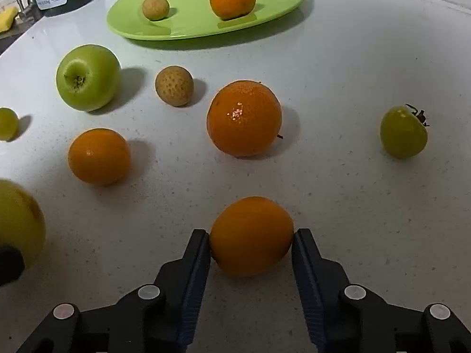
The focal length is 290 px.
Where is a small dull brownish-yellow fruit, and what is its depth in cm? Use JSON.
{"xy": [174, 83], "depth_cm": 18.1}
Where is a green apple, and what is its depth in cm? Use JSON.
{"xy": [89, 70], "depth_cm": 17.1}
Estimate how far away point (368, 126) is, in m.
0.18
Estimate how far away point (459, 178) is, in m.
0.15
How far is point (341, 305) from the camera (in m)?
0.07
